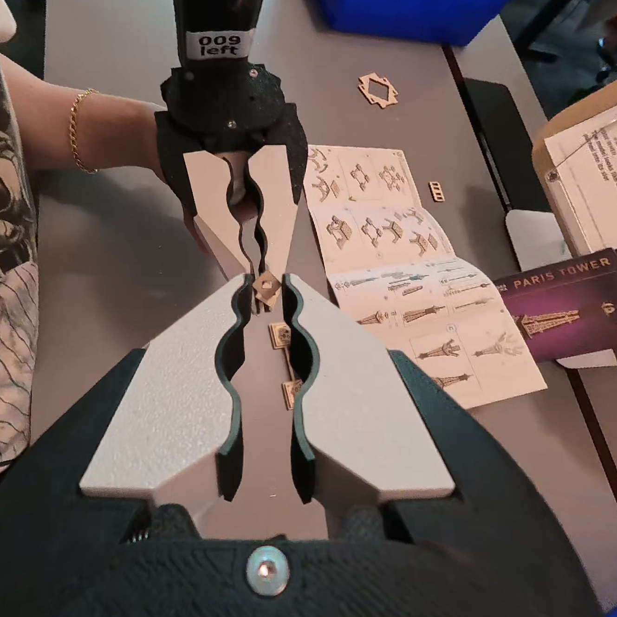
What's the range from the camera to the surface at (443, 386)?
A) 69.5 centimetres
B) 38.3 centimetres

B

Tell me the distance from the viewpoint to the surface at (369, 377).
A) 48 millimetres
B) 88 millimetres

B

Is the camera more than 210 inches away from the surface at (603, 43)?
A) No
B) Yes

A

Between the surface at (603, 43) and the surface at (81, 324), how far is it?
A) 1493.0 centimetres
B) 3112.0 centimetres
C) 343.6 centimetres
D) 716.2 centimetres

C

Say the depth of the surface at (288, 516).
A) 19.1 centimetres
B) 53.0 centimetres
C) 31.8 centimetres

C

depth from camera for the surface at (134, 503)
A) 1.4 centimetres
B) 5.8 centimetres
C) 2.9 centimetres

B

